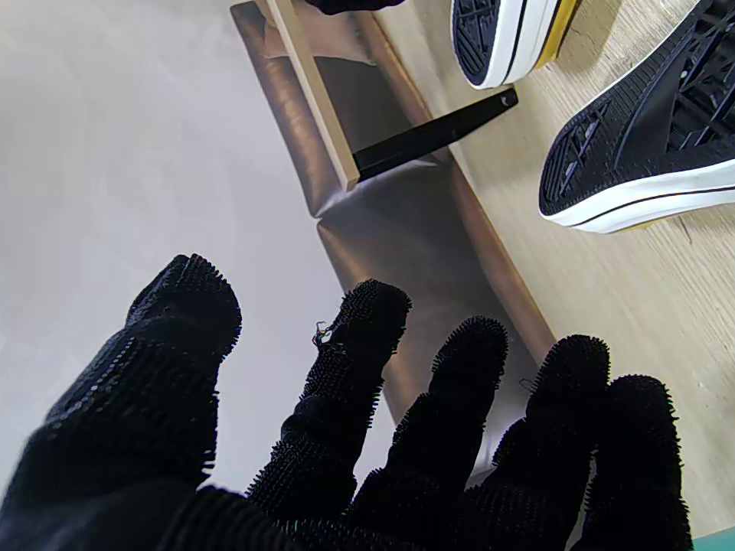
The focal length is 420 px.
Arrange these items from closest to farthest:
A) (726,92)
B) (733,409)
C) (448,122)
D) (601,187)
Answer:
(726,92)
(601,187)
(733,409)
(448,122)

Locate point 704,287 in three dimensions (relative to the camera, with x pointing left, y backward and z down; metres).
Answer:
(-0.191, -0.235, 0.007)

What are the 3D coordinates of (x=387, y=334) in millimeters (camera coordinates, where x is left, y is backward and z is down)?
(-6, -126, 18)

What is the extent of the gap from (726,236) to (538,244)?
0.215 metres

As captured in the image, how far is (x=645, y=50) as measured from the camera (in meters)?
0.219

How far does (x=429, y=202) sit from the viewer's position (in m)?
0.559

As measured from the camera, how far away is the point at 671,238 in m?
0.247

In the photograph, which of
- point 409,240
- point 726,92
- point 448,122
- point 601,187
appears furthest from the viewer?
point 409,240

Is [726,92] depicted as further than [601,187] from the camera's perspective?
No

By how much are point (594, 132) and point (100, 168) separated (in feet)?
2.070

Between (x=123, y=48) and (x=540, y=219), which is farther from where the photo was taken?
(x=123, y=48)

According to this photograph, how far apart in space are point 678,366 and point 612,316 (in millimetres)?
66

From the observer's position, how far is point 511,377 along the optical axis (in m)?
0.487

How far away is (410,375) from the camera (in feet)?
1.650

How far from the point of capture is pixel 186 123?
0.617 meters

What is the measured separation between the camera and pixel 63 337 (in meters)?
0.545

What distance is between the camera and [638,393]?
0.102 m

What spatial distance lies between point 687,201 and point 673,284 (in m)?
0.137

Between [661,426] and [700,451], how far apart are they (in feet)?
0.871

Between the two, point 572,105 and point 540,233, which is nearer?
point 572,105

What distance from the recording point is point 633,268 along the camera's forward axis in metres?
0.289

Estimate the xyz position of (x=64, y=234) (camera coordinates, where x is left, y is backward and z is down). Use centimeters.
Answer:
(41.6, -57.4, -5.6)

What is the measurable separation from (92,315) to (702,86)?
64.2 centimetres
